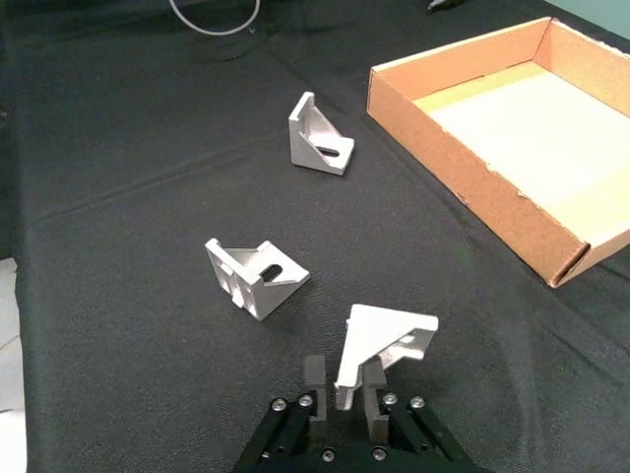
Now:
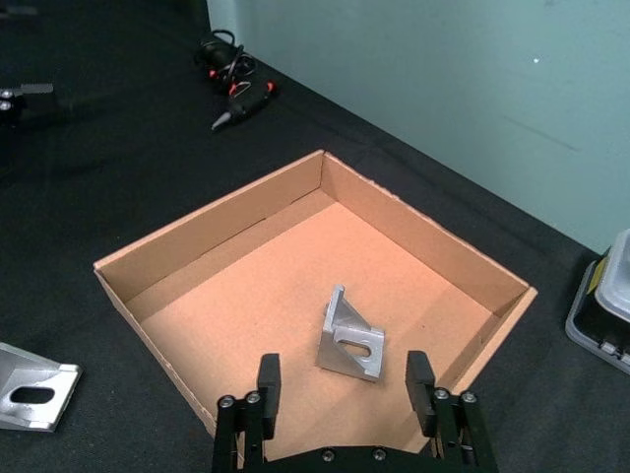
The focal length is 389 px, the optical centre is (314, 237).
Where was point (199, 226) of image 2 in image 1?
[442, 61]
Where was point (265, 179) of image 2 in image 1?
[498, 33]
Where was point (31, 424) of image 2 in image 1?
[333, 163]
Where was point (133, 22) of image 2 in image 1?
out of view
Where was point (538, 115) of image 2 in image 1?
out of view
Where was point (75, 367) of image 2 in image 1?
[354, 139]
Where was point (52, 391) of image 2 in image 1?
[340, 152]
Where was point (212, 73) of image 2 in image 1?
out of view
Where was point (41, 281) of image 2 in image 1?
hidden
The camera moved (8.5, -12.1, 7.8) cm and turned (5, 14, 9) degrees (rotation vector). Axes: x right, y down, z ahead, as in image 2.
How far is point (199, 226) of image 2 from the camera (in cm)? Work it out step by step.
Same point in image 1: (442, 61)
Lens distortion: small
Corrected for the turn = (442, 61) rotated by (-5, -14, -9) degrees = (316, 97)
Disparity in y = 97 − 226 = -129 px
Pixels from centre = 97 − 237 = -140 px
Depth = (focal length × move down − pixels from centre × move ahead) ÷ disparity = (389 × (-12.1) − (-140) × 7.8) ÷ (-129) = (-4706.9 − (-1092)) ÷ (-129) = -3614.9 ÷ (-129) = 28.0 cm
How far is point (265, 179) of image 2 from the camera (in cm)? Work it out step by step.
Same point in image 1: (498, 33)
Lens distortion: small
Corrected for the turn = (498, 33) rotated by (-5, -14, -9) degrees = (360, 70)
Disparity in y = 70 − 179 = -109 px
Pixels from centre = 70 − 237 = -167 px
Depth = (focal length × move down − pixels from centre × move ahead) ÷ disparity = (389 × (-12.1) − (-167) × 7.8) ÷ (-109) = (-4706.9 − (-1302.6)) ÷ (-109) = -3404.3 ÷ (-109) = 31.2 cm
